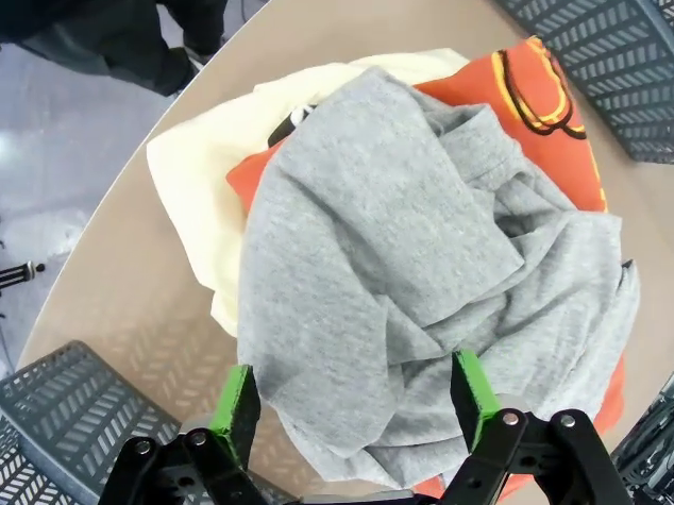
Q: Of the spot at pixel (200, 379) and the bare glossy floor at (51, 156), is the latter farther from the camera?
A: Yes
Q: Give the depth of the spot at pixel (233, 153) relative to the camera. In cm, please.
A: 19 cm
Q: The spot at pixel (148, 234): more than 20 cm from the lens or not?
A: Yes
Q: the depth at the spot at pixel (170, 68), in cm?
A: 72 cm
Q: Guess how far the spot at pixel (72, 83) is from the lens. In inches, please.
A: 39 in
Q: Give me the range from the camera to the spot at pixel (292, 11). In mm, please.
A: 247 mm
